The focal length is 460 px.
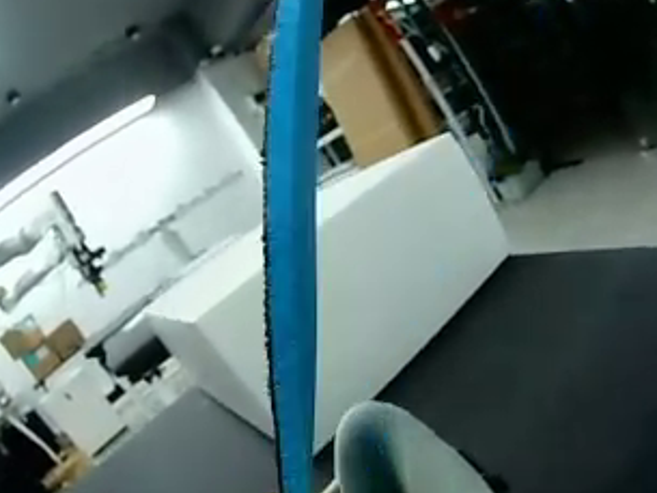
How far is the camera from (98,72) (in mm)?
4393

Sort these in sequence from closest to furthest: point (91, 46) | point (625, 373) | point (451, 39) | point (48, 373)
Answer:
point (625, 373) → point (451, 39) → point (48, 373) → point (91, 46)

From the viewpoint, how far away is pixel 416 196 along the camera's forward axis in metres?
0.396

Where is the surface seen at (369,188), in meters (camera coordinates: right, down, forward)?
(0.033, -0.048, 0.372)

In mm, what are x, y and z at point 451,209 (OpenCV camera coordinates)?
(114, -37, 418)

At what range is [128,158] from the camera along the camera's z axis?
448.4 centimetres

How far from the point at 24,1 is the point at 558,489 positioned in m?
4.115

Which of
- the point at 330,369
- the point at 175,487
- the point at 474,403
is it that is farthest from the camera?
the point at 175,487

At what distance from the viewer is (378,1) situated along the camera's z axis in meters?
3.013

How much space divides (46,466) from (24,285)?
2.433 meters

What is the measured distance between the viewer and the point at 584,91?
3.168m

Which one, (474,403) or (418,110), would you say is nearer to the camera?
(474,403)

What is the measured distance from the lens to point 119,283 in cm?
407.3

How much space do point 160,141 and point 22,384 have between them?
2.879m

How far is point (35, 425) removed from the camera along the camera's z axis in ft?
11.373

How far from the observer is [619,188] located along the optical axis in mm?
2332

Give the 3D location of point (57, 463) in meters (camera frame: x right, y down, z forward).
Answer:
(-2.522, 1.904, 3.313)

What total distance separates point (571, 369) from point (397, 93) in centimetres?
322.9

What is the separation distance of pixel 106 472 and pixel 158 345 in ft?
2.998

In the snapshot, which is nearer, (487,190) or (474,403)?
(474,403)

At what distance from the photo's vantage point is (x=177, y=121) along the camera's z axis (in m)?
4.754

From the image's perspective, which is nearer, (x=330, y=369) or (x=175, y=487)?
(x=330, y=369)

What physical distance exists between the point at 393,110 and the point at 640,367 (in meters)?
3.197
